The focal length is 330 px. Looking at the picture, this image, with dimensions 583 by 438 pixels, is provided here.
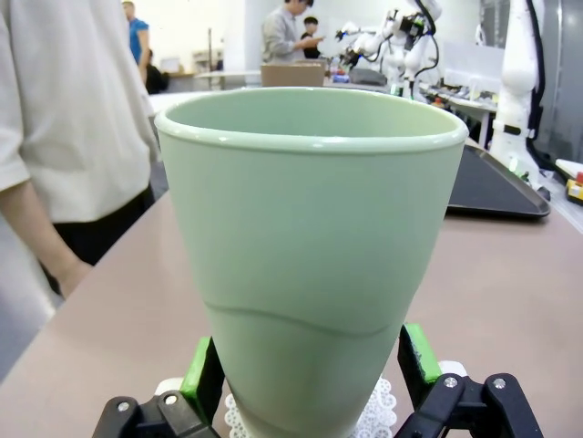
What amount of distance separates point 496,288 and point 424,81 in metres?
2.78

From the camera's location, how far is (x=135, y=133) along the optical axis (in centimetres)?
58.2

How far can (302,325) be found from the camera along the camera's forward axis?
7.6cm

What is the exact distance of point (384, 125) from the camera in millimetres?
110

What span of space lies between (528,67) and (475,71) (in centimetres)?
166.6

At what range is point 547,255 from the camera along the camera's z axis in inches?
11.92

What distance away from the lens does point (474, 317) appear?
23.0 centimetres

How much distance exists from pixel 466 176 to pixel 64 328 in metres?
0.58

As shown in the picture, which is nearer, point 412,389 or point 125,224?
point 412,389

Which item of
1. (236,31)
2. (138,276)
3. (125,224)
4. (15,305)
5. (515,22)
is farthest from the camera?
(236,31)

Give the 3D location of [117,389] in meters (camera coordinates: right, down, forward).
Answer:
(-0.109, 0.102, 0.170)

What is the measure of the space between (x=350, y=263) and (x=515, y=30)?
1.02m

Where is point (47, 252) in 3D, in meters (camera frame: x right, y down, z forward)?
(-0.376, 0.042, 0.415)

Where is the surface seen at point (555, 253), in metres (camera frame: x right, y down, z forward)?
(0.314, 0.033, 0.305)

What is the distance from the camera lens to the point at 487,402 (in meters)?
0.08

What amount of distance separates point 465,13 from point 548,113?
6.542 ft

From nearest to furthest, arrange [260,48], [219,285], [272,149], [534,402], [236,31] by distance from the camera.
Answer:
1. [272,149]
2. [219,285]
3. [534,402]
4. [236,31]
5. [260,48]

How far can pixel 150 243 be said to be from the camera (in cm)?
32.1

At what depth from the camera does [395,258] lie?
70mm

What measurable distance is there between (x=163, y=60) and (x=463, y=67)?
374.9cm

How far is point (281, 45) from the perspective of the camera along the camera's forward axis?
7.359 ft

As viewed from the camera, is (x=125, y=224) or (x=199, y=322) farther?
(x=125, y=224)

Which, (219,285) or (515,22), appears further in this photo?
(515,22)
